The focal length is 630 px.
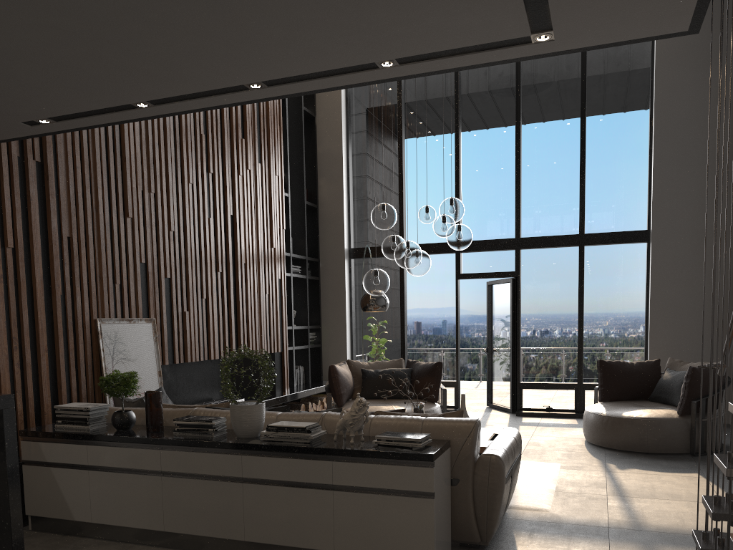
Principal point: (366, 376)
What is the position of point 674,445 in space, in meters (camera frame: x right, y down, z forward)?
(3.05, 0.68, 6.21)

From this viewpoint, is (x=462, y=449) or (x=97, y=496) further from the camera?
(x=97, y=496)

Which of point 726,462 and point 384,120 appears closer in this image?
point 726,462

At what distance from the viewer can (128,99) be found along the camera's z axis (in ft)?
11.4

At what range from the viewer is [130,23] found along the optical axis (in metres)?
2.62

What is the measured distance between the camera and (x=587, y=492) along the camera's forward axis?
16.4 feet

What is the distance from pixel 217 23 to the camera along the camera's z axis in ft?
8.63

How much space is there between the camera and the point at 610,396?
23.9 feet

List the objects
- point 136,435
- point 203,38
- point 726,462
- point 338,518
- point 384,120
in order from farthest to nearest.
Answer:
point 384,120 > point 136,435 > point 338,518 > point 203,38 > point 726,462

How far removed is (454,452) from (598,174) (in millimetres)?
6400

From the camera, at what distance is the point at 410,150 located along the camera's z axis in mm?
9364

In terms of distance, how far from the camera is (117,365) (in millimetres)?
5356

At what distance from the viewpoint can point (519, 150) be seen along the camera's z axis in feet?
28.6

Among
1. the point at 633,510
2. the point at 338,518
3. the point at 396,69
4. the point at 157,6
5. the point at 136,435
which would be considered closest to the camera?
the point at 157,6

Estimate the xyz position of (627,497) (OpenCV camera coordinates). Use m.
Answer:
(2.01, 0.93, 4.84)

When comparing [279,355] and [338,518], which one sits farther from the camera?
[279,355]

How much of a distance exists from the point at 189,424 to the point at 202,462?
0.97ft

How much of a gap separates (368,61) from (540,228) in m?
6.30

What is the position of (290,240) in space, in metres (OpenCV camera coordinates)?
(-1.07, -1.92, 8.79)

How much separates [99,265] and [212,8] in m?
3.22

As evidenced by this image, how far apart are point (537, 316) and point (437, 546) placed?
6.21m

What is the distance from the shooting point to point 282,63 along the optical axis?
3.04 metres

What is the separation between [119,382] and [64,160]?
6.58 ft
